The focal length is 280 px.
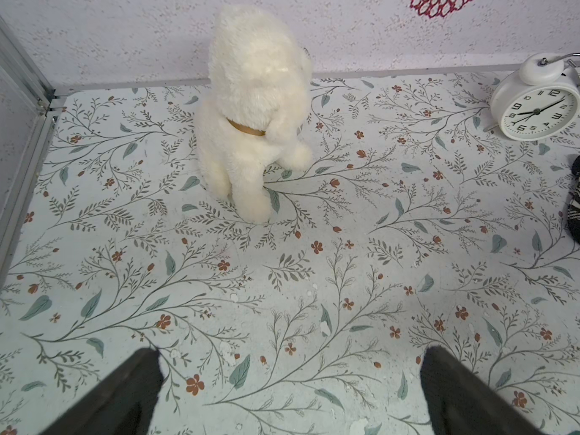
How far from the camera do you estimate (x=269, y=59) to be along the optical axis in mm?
250

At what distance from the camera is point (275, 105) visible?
26.8 centimetres

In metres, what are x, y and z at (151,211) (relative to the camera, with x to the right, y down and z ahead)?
(-0.192, -0.009, 0.402)

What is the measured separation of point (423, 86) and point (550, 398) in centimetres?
48.4

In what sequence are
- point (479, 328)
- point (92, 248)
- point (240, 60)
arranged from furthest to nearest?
point (92, 248) → point (479, 328) → point (240, 60)

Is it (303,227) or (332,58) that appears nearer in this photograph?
(303,227)

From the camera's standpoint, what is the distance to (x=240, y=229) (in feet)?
1.300

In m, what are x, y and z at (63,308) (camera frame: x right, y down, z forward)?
(-0.264, 0.099, 0.345)

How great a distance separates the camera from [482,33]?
53.7cm

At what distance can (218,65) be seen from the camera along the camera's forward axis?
0.881 feet

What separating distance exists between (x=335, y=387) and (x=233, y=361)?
11.6cm

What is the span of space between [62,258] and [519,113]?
2.275 feet

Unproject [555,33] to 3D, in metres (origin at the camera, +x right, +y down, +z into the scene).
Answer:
(0.553, -0.358, 0.554)

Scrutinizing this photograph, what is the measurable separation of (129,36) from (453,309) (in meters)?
0.623

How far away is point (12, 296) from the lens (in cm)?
34.9

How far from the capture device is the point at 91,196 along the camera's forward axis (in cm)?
40.8

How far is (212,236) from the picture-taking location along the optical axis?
0.390 metres

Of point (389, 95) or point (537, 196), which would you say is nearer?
point (537, 196)

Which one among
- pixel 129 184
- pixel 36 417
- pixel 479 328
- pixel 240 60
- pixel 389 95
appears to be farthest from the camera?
pixel 389 95

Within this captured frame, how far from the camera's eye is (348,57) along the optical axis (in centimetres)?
54.6

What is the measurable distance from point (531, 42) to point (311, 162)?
556mm

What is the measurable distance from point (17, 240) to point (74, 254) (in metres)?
0.081
